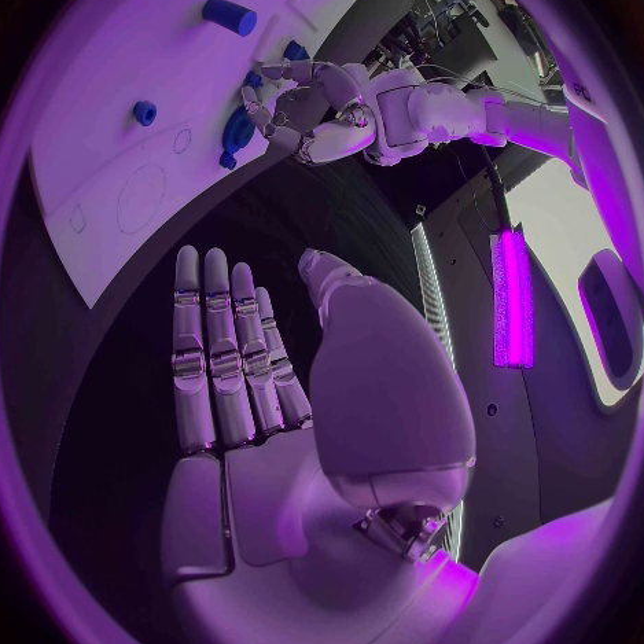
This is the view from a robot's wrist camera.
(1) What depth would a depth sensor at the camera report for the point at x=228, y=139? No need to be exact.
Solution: 178 mm
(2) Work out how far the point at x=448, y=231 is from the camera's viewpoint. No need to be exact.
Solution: 2283 mm
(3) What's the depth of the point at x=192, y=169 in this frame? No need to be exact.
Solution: 167 mm
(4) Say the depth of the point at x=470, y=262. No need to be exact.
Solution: 1828 mm
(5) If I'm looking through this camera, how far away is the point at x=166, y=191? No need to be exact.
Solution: 147 mm
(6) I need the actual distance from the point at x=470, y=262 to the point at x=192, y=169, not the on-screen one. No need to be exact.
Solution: 2642 mm
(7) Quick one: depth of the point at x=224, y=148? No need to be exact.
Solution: 189 mm
